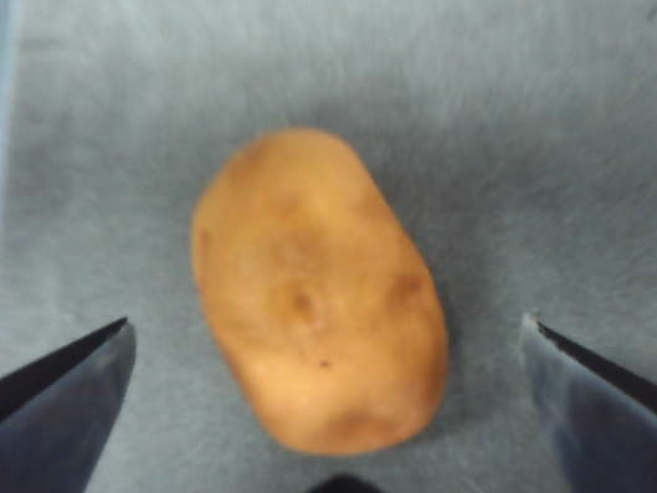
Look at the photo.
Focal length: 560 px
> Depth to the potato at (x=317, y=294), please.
0.134 m.
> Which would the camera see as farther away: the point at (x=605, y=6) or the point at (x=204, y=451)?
The point at (x=605, y=6).
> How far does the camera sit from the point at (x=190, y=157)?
0.205 m.
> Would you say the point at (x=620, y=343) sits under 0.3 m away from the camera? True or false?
True.
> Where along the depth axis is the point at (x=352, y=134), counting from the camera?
0.204 m.
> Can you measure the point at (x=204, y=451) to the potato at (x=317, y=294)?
0.079 m.
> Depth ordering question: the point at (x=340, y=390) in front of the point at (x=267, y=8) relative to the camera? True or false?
True.
